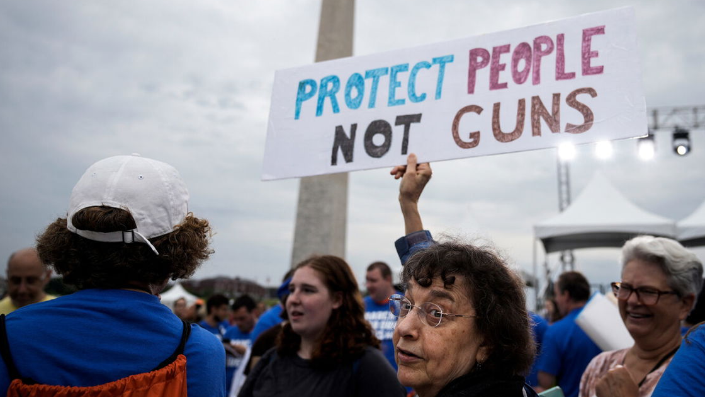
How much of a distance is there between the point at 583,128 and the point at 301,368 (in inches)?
56.4

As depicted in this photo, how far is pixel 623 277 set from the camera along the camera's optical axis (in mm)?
2051

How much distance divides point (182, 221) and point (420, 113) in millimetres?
1099

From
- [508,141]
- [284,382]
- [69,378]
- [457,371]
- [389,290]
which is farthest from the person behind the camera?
[389,290]

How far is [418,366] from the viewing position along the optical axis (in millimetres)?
1324

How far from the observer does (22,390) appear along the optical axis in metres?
1.08

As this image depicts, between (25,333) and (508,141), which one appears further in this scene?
(508,141)

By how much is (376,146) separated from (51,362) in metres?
1.34

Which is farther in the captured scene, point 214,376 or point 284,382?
point 284,382

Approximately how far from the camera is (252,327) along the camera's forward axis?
20.2ft

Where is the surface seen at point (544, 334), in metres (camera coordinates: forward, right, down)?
(4.19, 1.44, 1.02)

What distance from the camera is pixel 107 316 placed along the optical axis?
46.9 inches

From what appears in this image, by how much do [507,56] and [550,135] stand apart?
0.36m

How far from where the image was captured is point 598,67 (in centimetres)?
185

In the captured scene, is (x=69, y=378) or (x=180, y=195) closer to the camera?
(x=69, y=378)

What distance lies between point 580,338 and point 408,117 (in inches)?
87.2

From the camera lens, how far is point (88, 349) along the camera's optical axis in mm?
1143

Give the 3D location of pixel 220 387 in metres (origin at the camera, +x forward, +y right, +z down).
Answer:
(1.29, -0.30, 0.44)

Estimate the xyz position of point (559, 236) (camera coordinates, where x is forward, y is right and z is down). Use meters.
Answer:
(9.51, 3.52, 0.65)

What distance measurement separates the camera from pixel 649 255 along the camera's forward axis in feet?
6.50

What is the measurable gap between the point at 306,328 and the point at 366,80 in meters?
1.07

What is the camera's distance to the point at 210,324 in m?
6.02

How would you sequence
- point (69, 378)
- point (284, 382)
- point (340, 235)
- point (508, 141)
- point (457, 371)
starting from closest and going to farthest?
point (69, 378)
point (457, 371)
point (508, 141)
point (284, 382)
point (340, 235)
